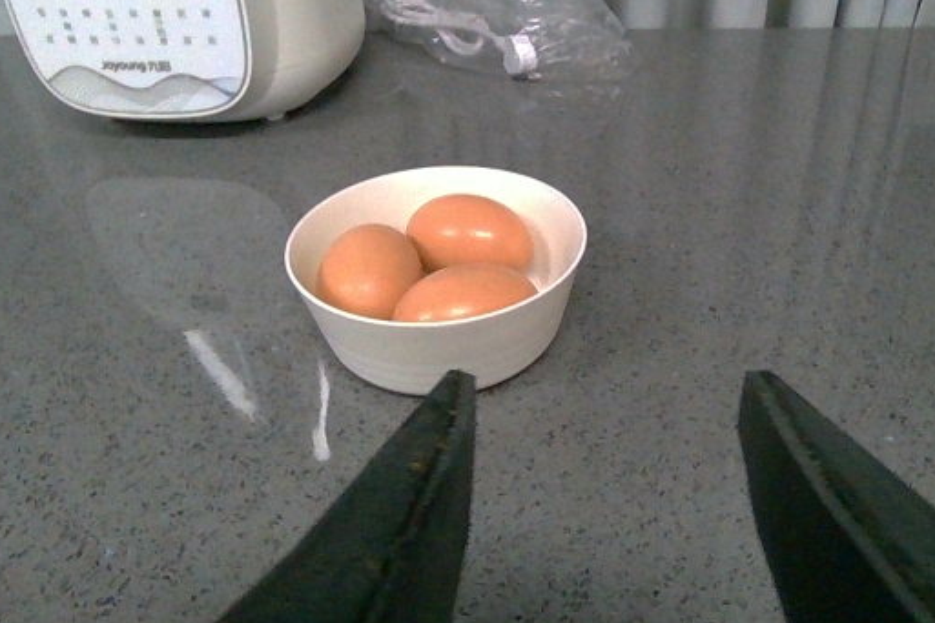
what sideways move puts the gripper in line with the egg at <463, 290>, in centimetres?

3.5 centimetres left

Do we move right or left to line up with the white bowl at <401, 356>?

left

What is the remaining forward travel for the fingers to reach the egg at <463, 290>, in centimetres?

14.2 centimetres

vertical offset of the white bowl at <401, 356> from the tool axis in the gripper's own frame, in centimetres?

9.8 centimetres down

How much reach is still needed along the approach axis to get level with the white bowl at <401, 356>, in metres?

0.123 metres

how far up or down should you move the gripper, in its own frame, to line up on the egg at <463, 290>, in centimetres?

8.2 centimetres down

